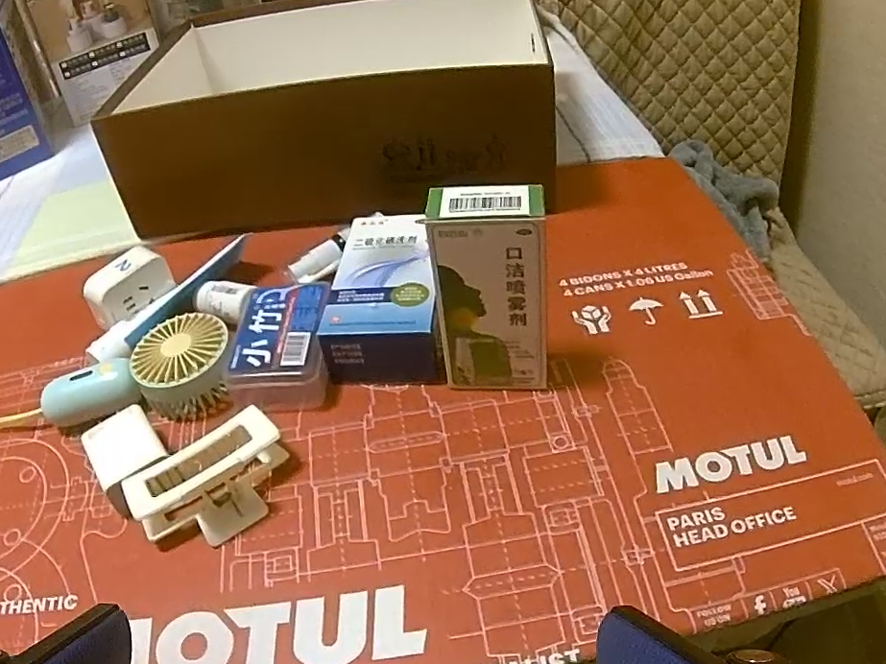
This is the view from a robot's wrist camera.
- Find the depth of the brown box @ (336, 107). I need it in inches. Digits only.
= 17.8
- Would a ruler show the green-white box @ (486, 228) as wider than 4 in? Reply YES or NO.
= NO
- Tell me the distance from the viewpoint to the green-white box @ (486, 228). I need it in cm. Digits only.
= 31.5
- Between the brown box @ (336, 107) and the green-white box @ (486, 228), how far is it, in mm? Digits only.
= 201
